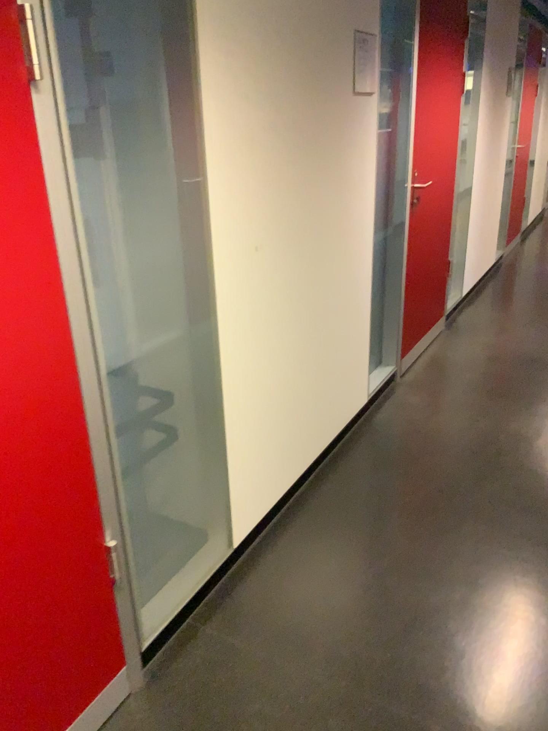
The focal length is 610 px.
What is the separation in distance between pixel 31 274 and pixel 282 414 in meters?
1.23

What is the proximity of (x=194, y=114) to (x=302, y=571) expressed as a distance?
146cm

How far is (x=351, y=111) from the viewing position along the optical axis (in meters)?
2.32

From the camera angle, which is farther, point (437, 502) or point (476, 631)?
point (437, 502)

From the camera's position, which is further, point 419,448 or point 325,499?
point 419,448

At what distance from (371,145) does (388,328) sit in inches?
38.5

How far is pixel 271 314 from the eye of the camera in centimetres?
203

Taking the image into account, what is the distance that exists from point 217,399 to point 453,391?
6.14ft

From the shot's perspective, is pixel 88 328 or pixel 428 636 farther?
pixel 428 636

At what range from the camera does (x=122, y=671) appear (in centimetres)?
160

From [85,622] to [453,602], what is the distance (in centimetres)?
112

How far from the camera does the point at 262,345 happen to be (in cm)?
201

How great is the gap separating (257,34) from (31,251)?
3.16ft

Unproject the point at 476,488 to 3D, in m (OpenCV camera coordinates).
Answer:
(0.83, 0.53, 2.47)

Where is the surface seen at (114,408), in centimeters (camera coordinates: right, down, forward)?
(-37, 12, 142)

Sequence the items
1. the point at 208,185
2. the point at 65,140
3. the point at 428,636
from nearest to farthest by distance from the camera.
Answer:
1. the point at 65,140
2. the point at 208,185
3. the point at 428,636

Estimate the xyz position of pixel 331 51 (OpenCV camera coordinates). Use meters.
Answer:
(0.20, -1.04, 2.08)

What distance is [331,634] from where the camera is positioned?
181cm

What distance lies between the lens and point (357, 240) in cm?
258

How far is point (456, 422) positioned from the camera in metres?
2.99

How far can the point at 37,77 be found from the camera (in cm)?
111

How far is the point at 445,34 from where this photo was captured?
3.26 metres

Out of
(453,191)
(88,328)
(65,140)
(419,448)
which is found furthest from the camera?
(453,191)
